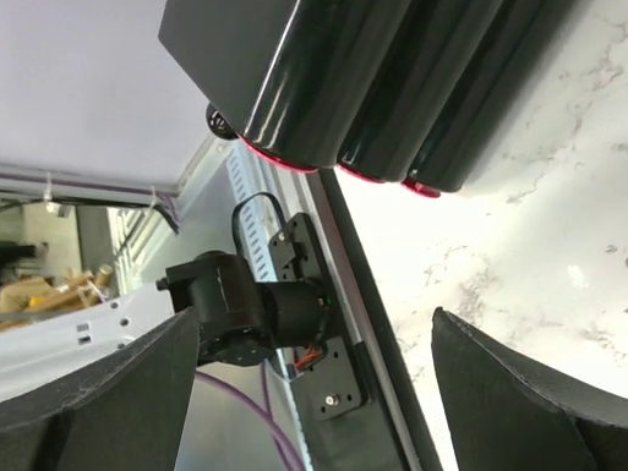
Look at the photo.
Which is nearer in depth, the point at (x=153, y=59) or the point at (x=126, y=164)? point at (x=153, y=59)
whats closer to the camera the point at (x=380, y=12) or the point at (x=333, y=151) point at (x=380, y=12)
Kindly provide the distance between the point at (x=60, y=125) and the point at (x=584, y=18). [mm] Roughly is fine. 557
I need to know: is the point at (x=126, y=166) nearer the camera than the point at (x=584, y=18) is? no
